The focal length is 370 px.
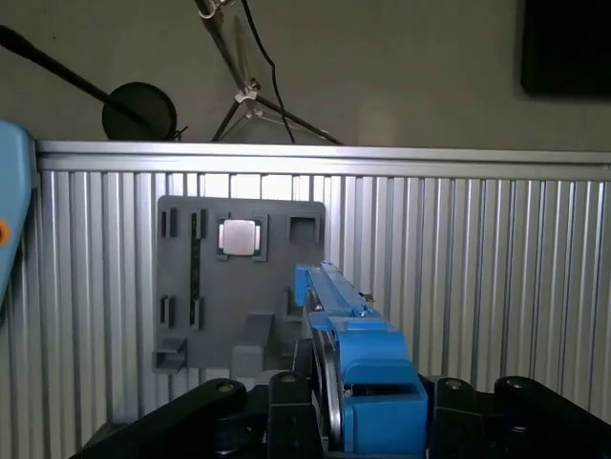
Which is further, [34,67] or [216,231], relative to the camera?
[34,67]

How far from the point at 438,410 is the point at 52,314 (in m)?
0.524

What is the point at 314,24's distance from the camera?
1252 mm

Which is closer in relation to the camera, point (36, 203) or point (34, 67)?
point (36, 203)

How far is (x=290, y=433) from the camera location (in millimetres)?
75

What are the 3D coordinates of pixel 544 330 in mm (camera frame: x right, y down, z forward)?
(317, 132, 495)

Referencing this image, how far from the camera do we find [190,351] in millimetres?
471

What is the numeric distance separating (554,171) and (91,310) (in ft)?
2.047

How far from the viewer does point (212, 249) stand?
46.3 centimetres

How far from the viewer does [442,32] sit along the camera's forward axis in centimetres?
127.8

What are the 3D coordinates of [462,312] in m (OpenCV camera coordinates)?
(0.204, 0.105, 0.489)

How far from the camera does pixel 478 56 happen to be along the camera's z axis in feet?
4.228

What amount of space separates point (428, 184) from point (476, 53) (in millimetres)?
1077

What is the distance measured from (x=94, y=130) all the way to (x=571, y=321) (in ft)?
4.608

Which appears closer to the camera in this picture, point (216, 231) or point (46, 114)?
point (216, 231)

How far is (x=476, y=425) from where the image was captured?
79 mm

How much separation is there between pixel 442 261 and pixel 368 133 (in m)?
0.887

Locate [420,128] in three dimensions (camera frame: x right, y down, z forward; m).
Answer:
(0.393, -0.357, 1.293)

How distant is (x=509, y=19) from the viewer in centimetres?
128.7

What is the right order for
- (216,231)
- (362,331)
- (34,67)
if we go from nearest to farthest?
(362,331)
(216,231)
(34,67)

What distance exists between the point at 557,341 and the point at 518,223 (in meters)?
0.170

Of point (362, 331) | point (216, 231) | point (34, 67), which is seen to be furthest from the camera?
point (34, 67)

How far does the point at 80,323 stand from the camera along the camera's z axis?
47.0 cm
